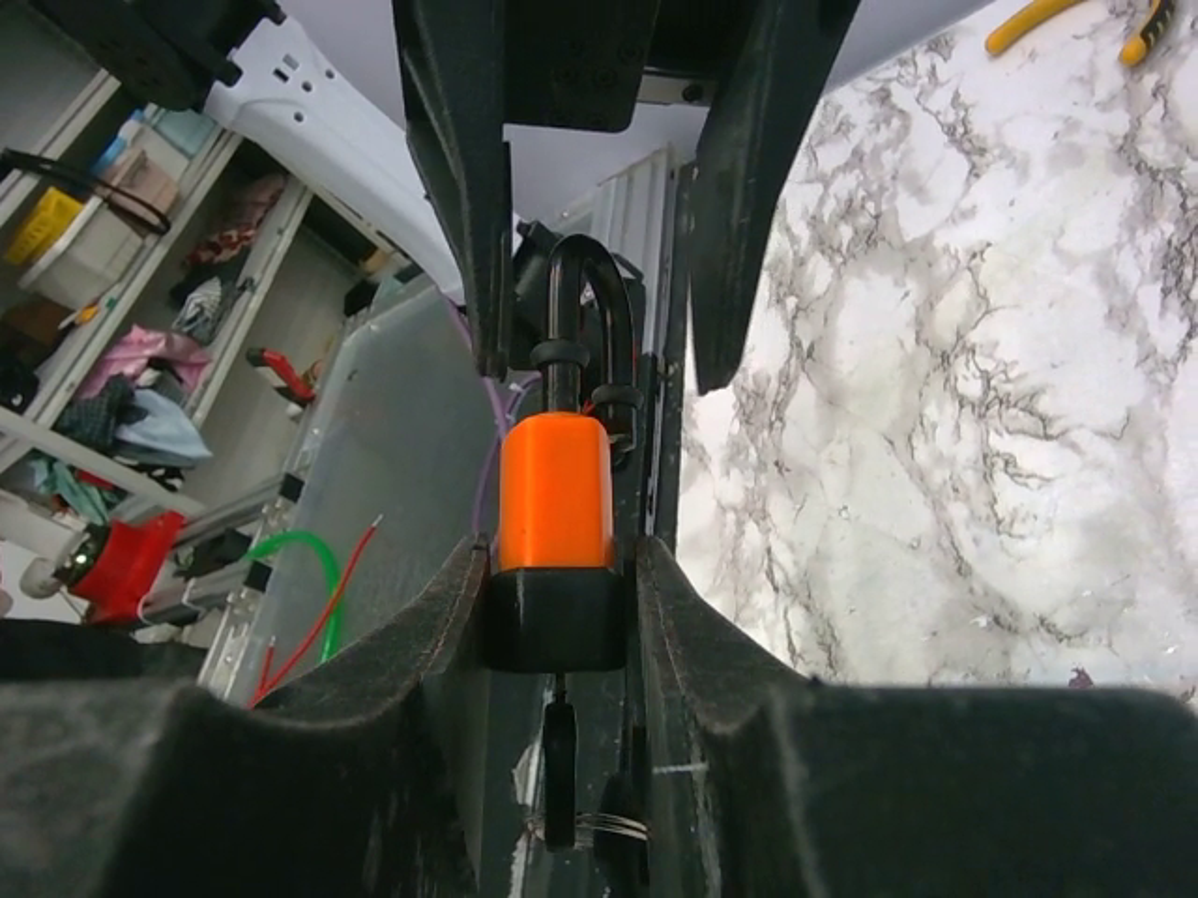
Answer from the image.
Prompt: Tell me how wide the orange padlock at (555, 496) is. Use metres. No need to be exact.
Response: Something like 0.02 metres.

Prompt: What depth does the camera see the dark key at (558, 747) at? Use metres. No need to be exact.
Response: About 0.12 metres from the camera.

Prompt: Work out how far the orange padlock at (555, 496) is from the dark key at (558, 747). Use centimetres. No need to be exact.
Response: Approximately 4 centimetres.

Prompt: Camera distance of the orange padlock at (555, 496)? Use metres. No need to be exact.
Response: I'd estimate 0.12 metres.

